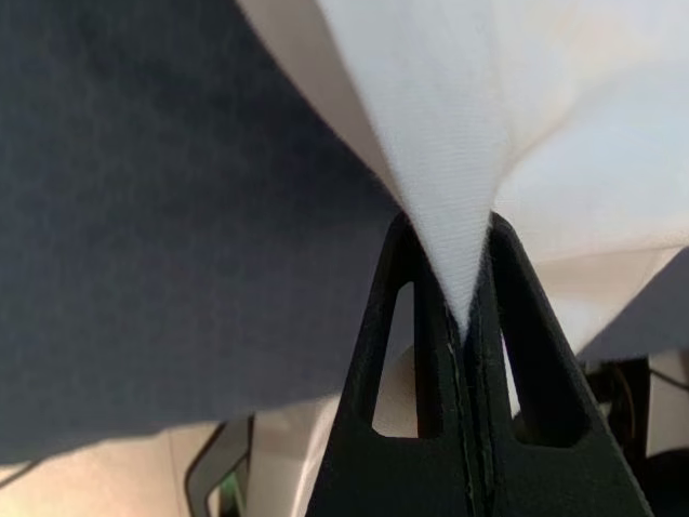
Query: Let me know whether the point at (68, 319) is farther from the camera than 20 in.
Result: no
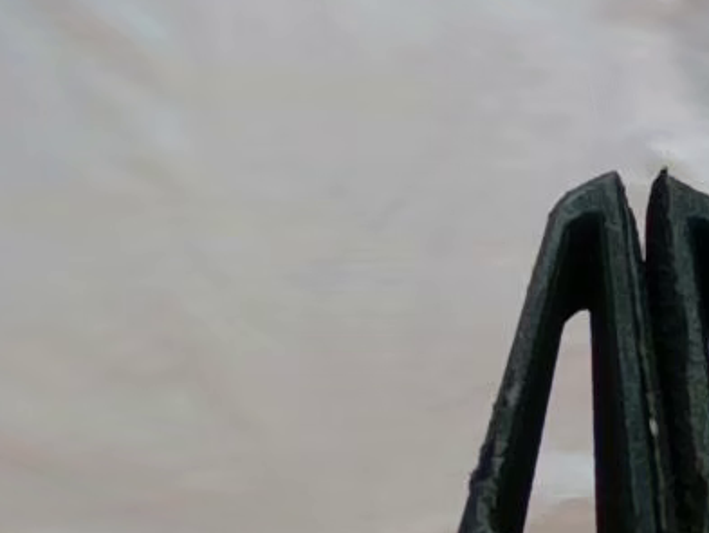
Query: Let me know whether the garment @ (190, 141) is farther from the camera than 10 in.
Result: yes
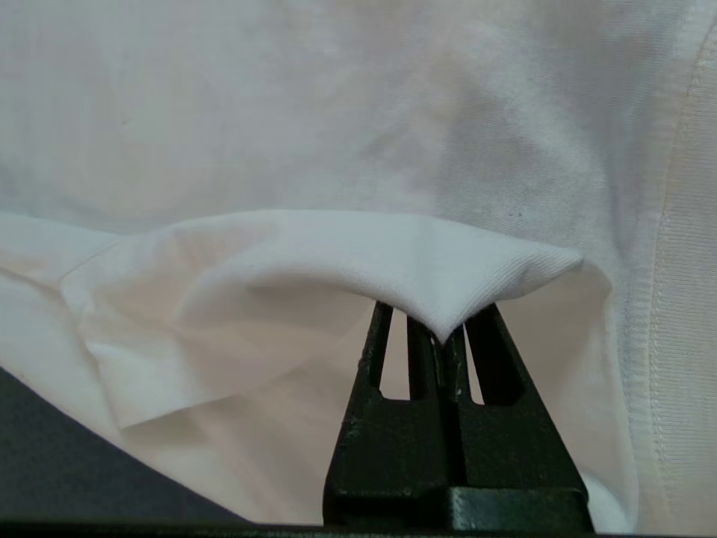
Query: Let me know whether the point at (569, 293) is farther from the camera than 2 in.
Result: yes
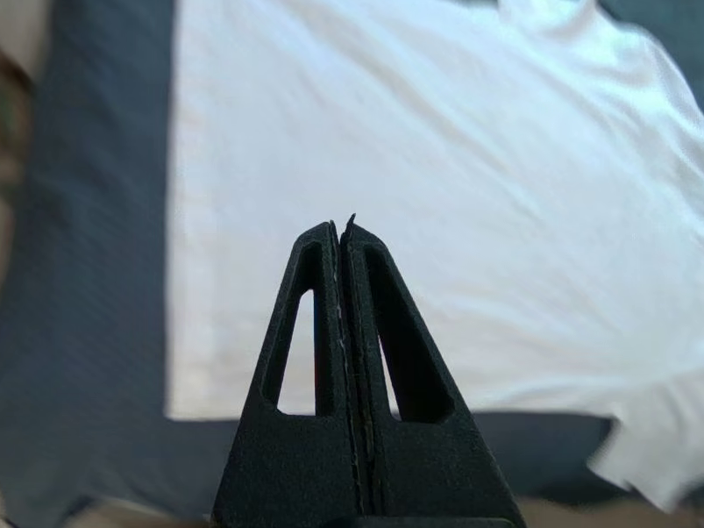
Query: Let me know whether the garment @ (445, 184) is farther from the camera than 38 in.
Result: no
